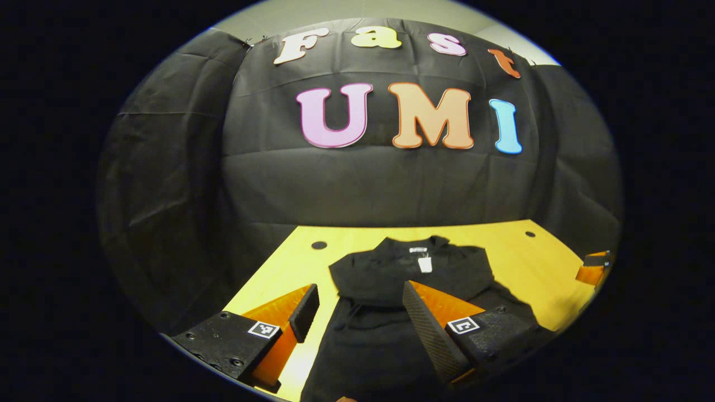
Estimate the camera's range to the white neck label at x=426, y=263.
Approximately 0.395 meters.

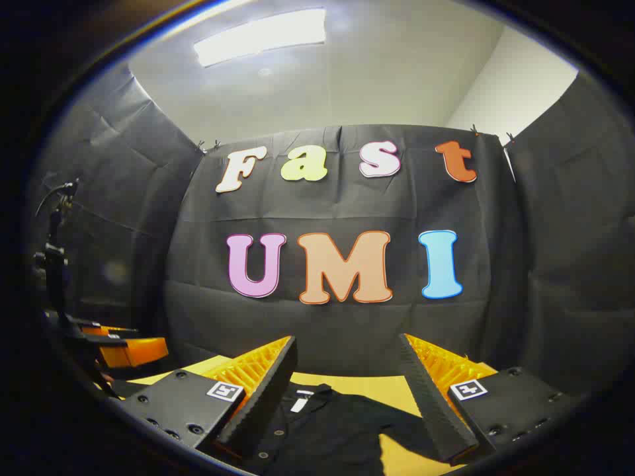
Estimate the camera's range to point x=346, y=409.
Approximately 0.390 meters.

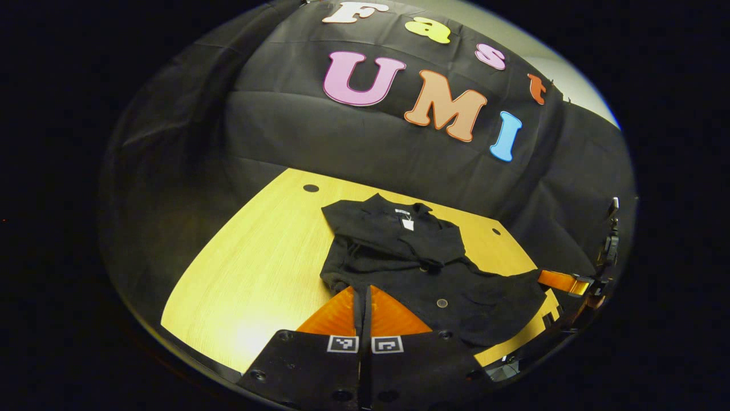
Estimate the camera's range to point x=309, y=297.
Approximately 0.239 meters.

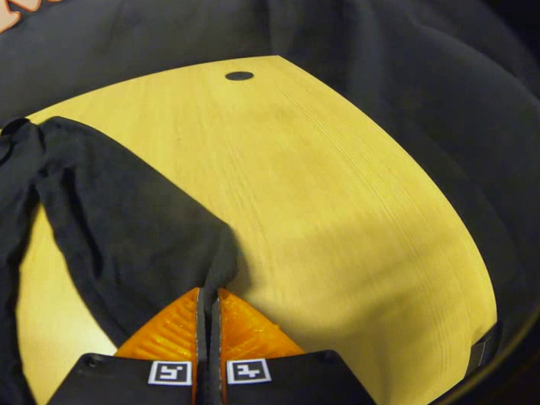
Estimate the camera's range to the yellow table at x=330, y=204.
Approximately 0.221 meters.

